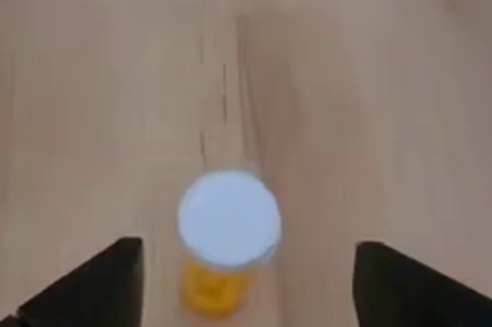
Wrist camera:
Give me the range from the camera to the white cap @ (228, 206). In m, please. Roughly 0.160 m from the viewpoint.
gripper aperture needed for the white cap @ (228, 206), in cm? Something like 2.6 cm.
